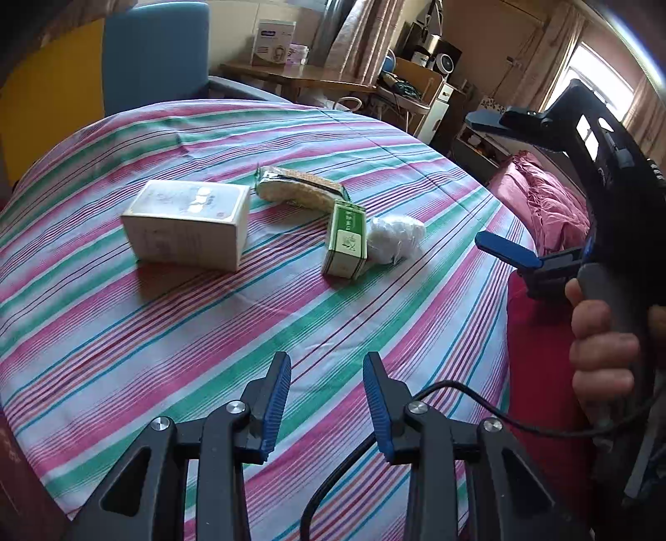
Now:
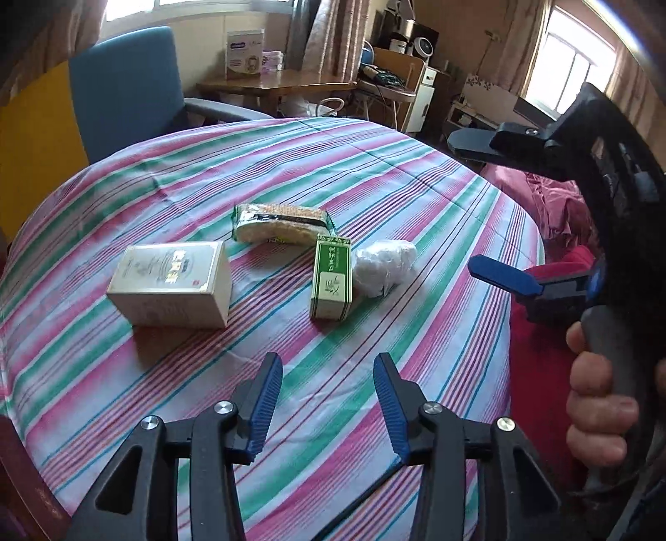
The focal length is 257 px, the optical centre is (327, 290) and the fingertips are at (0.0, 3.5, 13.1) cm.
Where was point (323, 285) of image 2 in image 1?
[340, 240]
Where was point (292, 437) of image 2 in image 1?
[295, 384]
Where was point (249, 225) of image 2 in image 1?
[272, 182]
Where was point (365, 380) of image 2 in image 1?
[371, 338]
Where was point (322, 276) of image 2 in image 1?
[339, 233]
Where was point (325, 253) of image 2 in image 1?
[342, 215]
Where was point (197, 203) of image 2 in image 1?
[218, 162]
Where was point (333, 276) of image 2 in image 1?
[349, 234]
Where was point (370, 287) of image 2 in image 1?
[382, 253]
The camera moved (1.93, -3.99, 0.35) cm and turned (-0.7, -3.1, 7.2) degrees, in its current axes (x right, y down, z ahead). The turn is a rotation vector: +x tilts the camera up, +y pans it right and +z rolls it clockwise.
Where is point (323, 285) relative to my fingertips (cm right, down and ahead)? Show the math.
In image 1: (340, 240)
Lens distortion: small
Corrected for the turn = (340, 240) rotated by (0.7, 3.1, -7.2) degrees = (347, 234)
Disparity in y = 234 - 285 = -51 px
Pixels from centre = 234 - 290 = -56 px
Depth = (focal length * move down - pixels from centre * move ahead) / disparity = (257 * (-3.99) - (-56) * 0.35) / (-51) = (-1025.43 - (-19.6)) / (-51) = -1005.83 / (-51) = 19.7 cm
Right of the camera = (x - centre x) * depth / focal length = (323 - 327) * 19.7 / 257 = -0.3 cm
Down from the camera = (y - centre y) * depth / focal length = (285 - 290) * 19.7 / 257 = -0.4 cm
From the fingertips = (right, down, depth) - fingertips = (-0.3, -0.4, 19.7) - (0.0, 3.5, 13.1) = (-0.3, -3.9, 6.6) cm
Between the fingers? no
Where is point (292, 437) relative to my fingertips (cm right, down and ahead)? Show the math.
In image 1: (295, 384)
Lens distortion: too large to triangulate
Depth: about 15.5 cm
Right of the camera: about -2.4 cm
Down from the camera: about 10.1 cm
From the fingertips = (right, down, depth) - fingertips = (-2.4, 10.1, 15.5) - (0.0, 3.5, 13.1) = (-2.4, 6.6, 2.4) cm
Between the fingers? no
